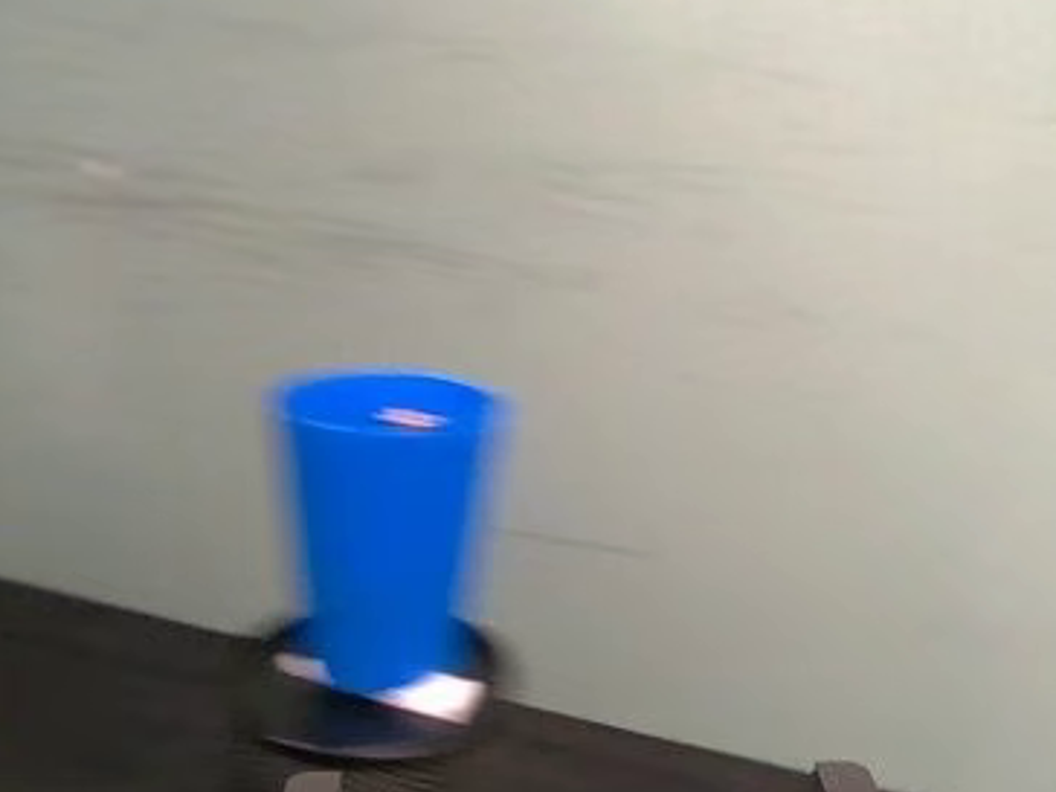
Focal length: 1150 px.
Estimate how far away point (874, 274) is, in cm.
68.9
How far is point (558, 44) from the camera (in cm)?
71.5
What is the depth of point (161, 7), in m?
0.799
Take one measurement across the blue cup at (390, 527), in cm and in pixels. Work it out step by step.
Actual size ~ 9.3 cm
Edge pixels: (390, 372), (390, 689)
Size in pixels = 689 - 372 = 317 px
